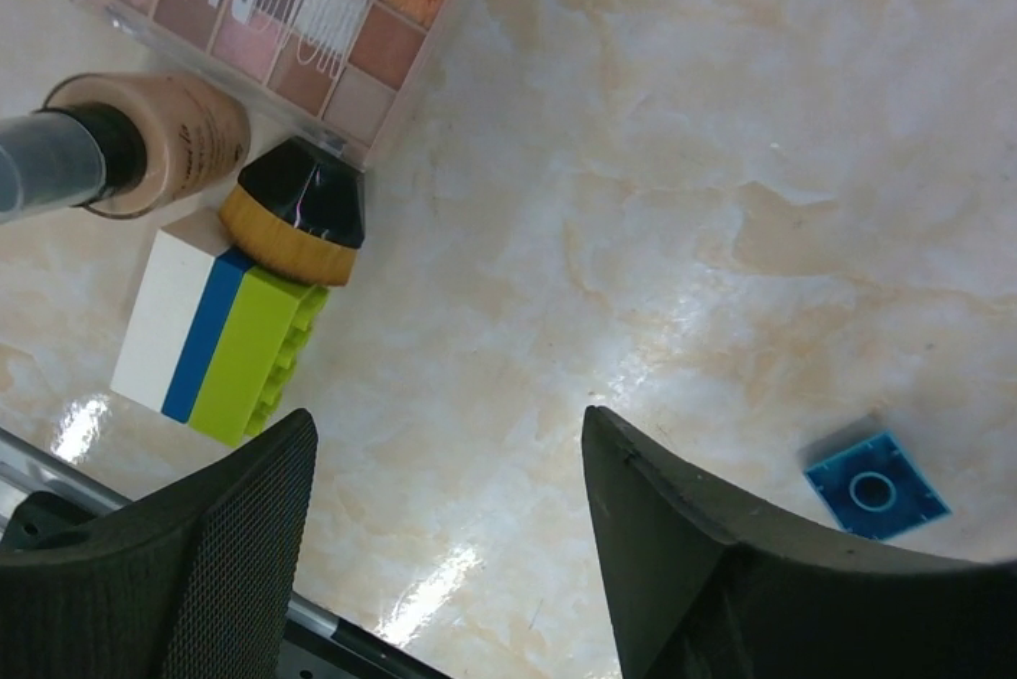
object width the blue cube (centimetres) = 3.1
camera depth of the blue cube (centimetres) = 21.5
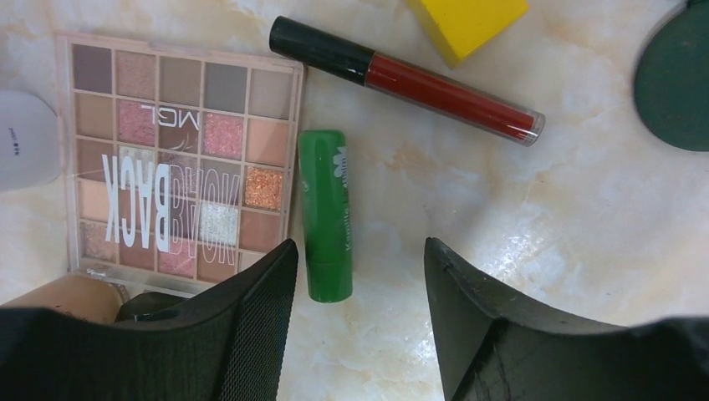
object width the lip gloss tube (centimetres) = 1.2
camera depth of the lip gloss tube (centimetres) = 12.9
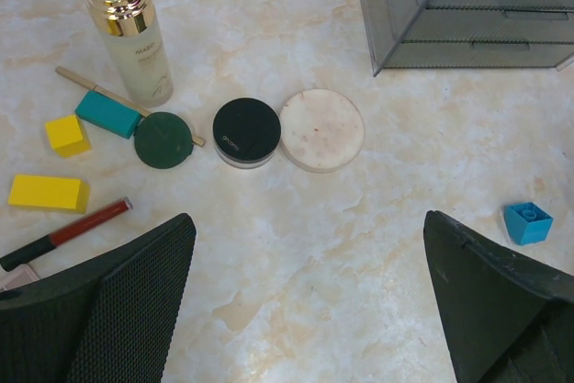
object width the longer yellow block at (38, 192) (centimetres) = 2.6
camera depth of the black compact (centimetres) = 36.4
